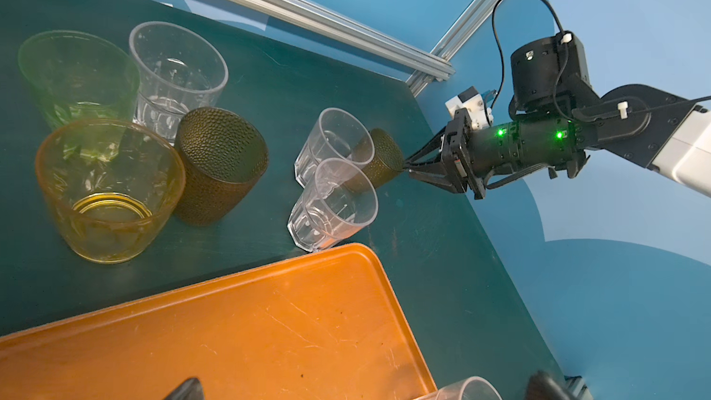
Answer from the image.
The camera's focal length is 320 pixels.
> If the gripper wants to line up with the orange tray at 293,339, which way should it move laterally?
left
> Is the amber tumbler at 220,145 to the right or left of the gripper in the image?
left
> Toward the orange tray at 293,339, does the amber tumbler need to move up or down in the image?
down
